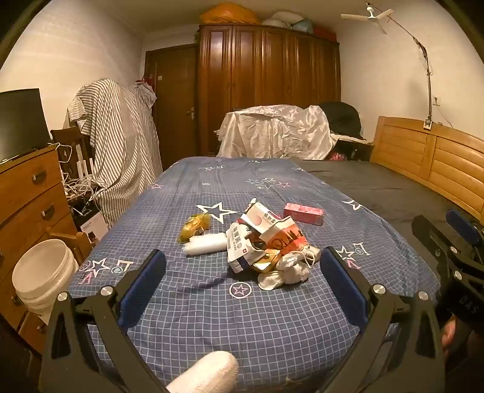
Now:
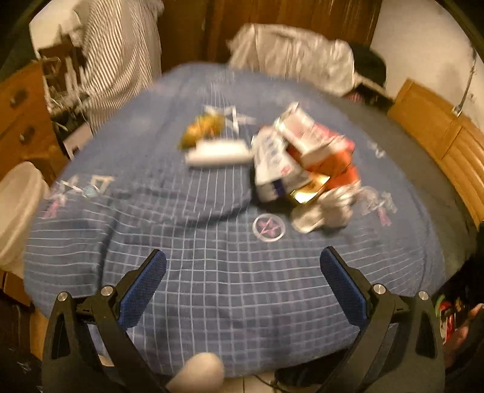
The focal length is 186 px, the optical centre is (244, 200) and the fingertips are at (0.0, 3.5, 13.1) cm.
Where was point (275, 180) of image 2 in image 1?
[239, 259]
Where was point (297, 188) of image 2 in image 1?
[255, 261]
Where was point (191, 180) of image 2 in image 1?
[188, 263]
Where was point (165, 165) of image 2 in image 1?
[170, 254]
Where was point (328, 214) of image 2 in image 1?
[285, 274]
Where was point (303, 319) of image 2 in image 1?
[264, 345]
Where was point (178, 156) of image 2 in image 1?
[178, 248]
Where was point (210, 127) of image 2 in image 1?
[200, 225]
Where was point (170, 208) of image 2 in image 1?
[174, 281]
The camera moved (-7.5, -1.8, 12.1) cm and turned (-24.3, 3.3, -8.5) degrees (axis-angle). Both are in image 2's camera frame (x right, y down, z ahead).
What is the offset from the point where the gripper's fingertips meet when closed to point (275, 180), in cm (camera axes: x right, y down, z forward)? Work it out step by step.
In image 1: (239, 259)
Lens distortion: small
Without the rotation = (239, 259) rotated by (24.3, -3.3, 8.5) degrees = (226, 176)
Disparity in x = 226 − 275 = -49 px
Pixels from centre = 226 − 244 = -18 px
Depth = (focal length × move right − pixels from centre × move ahead) ÷ disparity = (186 × (-7.5) − (-18) × 12.1) ÷ (-49) = (-1395 − (-217.8)) ÷ (-49) = -1177.2 ÷ (-49) = 24.0 cm
Right of the camera = (x − centre x) × depth ÷ focal length = (275 − 244) × 24.0 ÷ 186 = 4.0 cm
Down from the camera = (y − centre y) × depth ÷ focal length = (180 − 200) × 24.0 ÷ 186 = -2.6 cm
From the fingertips = (right, down, depth) − fingertips = (4.0, -2.6, 24.0) − (0.0, 3.5, 13.1) = (4.0, -6.1, 10.9) cm
If I closed now, would that point be between the fingertips? no
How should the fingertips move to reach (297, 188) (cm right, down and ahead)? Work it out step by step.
In image 1: (255, 261)
Lens distortion: small
Without the rotation = (255, 261) rotated by (24.3, -3.3, 8.5) degrees = (241, 180)
Disparity in x = 241 − 297 = -56 px
Pixels from centre = 241 − 244 = -3 px
Depth = (focal length × move right − pixels from centre × move ahead) ÷ disparity = (186 × (-7.5) − (-3) × 12.1) ÷ (-56) = (-1395 − (-36.3)) ÷ (-56) = -1358.7 ÷ (-56) = 24.3 cm
Right of the camera ≈ 7.2 cm
Down from the camera ≈ -1.6 cm
From the fingertips = (right, down, depth) − fingertips = (7.2, -1.6, 24.3) − (0.0, 3.5, 13.1) = (7.2, -5.1, 11.2) cm
If I closed now, would that point be between the fingertips? no
